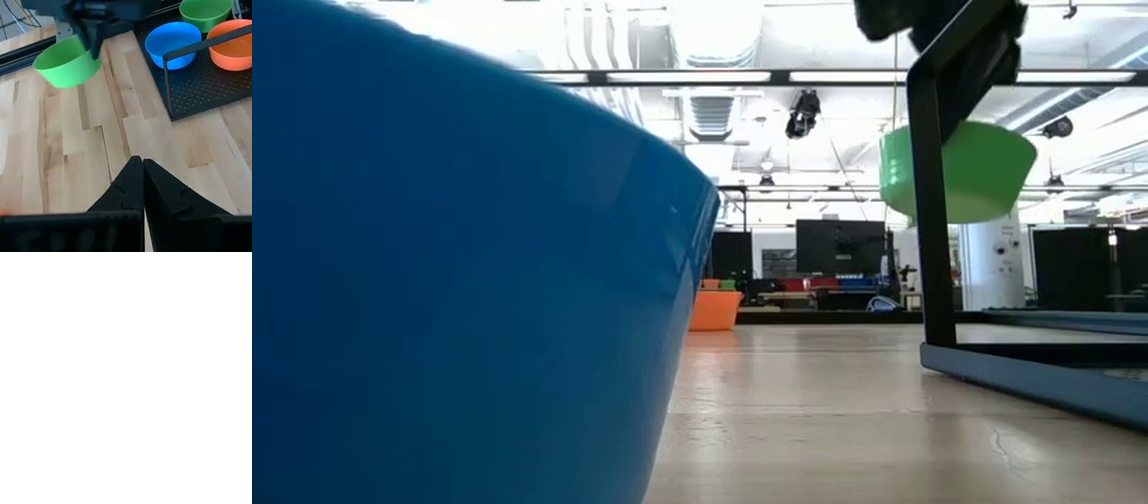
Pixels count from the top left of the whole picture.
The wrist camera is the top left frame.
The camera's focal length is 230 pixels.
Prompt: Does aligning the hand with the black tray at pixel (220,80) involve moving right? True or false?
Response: true

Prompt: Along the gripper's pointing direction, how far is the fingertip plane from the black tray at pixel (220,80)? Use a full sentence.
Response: Projected onto the approach axis, the distance from the fingertips to the black tray at pixel (220,80) comes to 36.7 centimetres.

